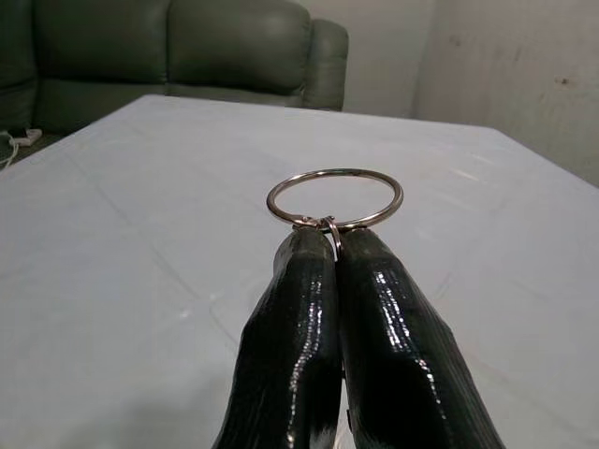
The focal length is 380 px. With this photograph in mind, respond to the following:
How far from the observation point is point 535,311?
26.2 centimetres

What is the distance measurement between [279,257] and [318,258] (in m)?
0.016

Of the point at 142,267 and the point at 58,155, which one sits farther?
the point at 58,155

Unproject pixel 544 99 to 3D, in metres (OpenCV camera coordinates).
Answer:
(0.566, -0.279, 0.866)

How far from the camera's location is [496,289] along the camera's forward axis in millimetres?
282

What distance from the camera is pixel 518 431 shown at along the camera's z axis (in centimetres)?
17.9

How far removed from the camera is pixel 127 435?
0.158 meters

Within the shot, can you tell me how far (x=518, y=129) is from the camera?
3.070 ft

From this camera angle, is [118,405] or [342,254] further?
[118,405]

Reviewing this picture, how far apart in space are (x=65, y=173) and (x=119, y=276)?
20.5 cm

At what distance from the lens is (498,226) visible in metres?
0.384

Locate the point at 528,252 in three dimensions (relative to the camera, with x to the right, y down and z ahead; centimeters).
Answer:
(20.8, 2.8, 34.0)

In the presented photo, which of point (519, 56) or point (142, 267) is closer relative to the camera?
point (142, 267)

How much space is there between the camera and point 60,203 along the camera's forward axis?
0.332 meters

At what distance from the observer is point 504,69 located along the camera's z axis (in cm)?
101.1

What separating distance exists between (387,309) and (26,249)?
28.9cm

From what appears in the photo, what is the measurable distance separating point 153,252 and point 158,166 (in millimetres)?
189
